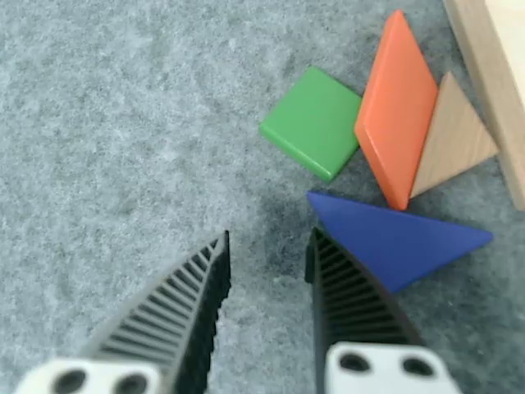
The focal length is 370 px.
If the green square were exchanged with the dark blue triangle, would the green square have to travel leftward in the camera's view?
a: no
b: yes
a
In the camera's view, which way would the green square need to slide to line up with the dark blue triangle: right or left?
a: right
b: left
a
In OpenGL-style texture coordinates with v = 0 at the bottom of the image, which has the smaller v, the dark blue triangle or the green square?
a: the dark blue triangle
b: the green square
a
